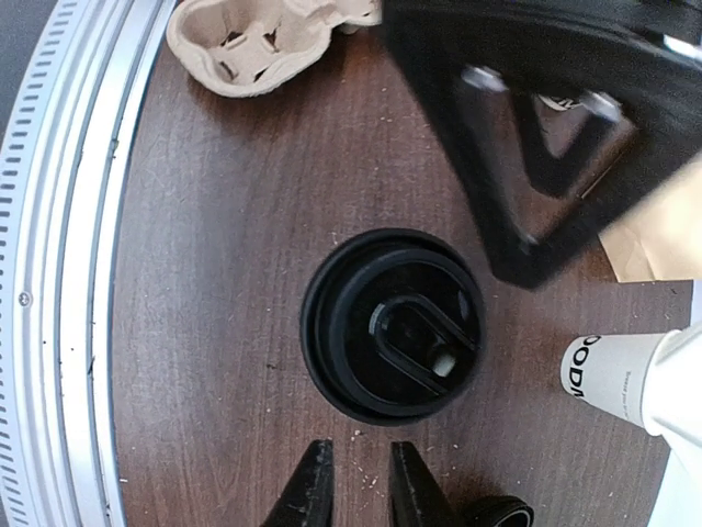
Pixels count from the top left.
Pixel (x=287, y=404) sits 25.1 cm from the camera.
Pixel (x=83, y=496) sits 19.9 cm from the camera.
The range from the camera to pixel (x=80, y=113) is 21.9 cm.
